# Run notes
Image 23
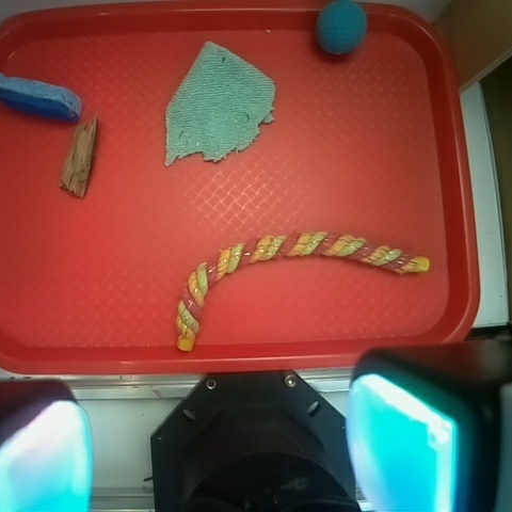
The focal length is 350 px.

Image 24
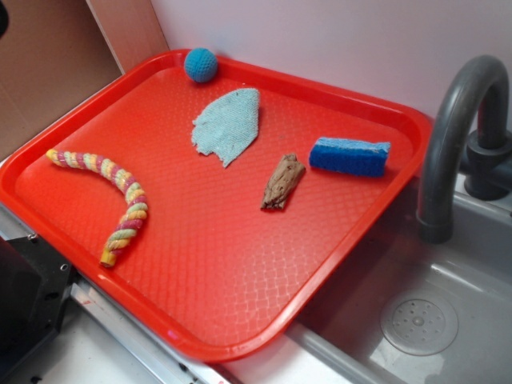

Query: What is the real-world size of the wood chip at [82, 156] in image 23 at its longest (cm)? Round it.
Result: 6
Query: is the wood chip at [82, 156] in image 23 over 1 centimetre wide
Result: Yes.
